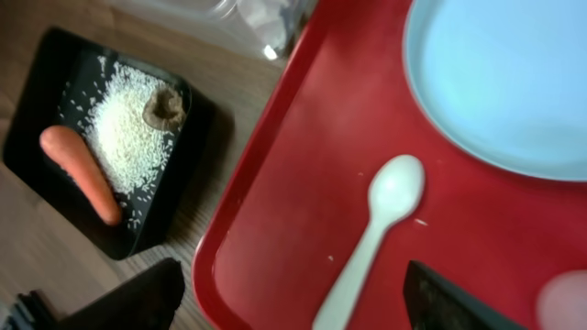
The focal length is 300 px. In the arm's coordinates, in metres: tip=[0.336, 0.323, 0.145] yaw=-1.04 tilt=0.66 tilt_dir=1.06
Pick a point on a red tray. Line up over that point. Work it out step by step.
Red tray: at (500, 239)
Where the gripper would land: (359, 232)
Gap right in the image ≈ 0.093 m
Gap up in the image ≈ 0.000 m
Image right, in the arm's axes = (cos(yaw), sin(yaw)) = (cos(-1.04), sin(-1.04)) = (0.506, -0.862)
Image up, in the arm's axes = (-sin(yaw), cos(yaw)) = (0.862, 0.506)
Move = gap right × image right + gap up × image up = 0.093 × (0.506, -0.862) + 0.000 × (0.862, 0.506) = (0.047, -0.080) m
New position = tip + move = (0.336, 0.323) + (0.047, -0.080) = (0.383, 0.243) m
Distance to move = √(0.047² + (-0.080)²) = 0.093 m
Lined up already (within 0.02 m)? 0.093 ≥ 0.02, so no
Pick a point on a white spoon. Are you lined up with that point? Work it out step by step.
White spoon: at (396, 188)
Where the gripper would land: (359, 232)
Gap right in the image ≈ 0.029 m
Gap up in the image ≈ 0.034 m
Image right, in the arm's axes = (cos(yaw), sin(yaw)) = (cos(-1.04), sin(-1.04)) = (0.506, -0.862)
Image up, in the arm's axes = (-sin(yaw), cos(yaw)) = (0.862, 0.506)
Move = gap right × image right + gap up × image up = 0.029 × (0.506, -0.862) + 0.034 × (0.862, 0.506) = (0.044, -0.008) m
New position = tip + move = (0.336, 0.323) + (0.044, -0.008) = (0.380, 0.315) m
Distance to move = √(0.044² + (-0.008)²) = 0.045 m
Lined up (within 0.02 m)? 0.045 ≥ 0.02, so no
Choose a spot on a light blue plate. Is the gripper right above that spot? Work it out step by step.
Light blue plate: at (496, 50)
Where the gripper would land: (359, 232)
Gap right in the image ≈ 0.099 m
Gap up in the image ≈ 0.131 m
Image right, in the arm's axes = (cos(yaw), sin(yaw)) = (cos(-1.04), sin(-1.04)) = (0.506, -0.862)
Image up, in the arm's axes = (-sin(yaw), cos(yaw)) = (0.862, 0.506)
Move = gap right × image right + gap up × image up = 0.099 × (0.506, -0.862) + 0.131 × (0.862, 0.506) = (0.163, -0.019) m
New position = tip + move = (0.336, 0.323) + (0.163, -0.019) = (0.499, 0.304) m
Distance to move = √(0.163² + (-0.019)²) = 0.164 m
Lined up (within 0.02 m)? 0.164 ≥ 0.02, so no
